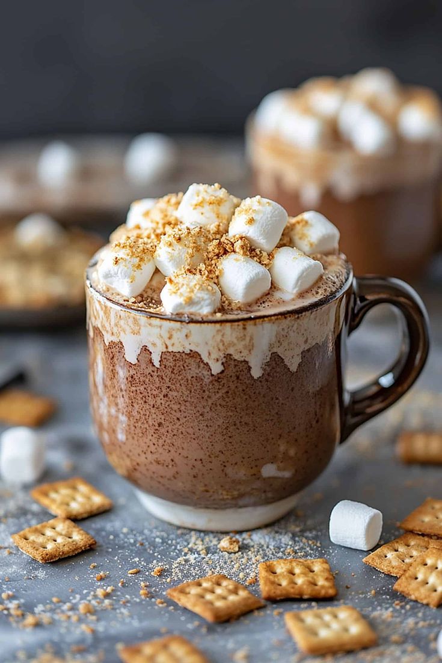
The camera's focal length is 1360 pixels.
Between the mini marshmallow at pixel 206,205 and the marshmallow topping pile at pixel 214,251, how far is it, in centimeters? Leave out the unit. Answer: 2.2
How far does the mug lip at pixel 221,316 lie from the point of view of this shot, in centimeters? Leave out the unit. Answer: 45.9
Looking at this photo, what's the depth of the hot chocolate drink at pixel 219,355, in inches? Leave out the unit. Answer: 18.2
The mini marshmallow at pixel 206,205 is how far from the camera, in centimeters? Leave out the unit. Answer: 49.0
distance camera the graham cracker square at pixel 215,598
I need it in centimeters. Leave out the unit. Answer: 46.5
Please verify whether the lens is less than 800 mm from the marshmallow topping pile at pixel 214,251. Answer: yep
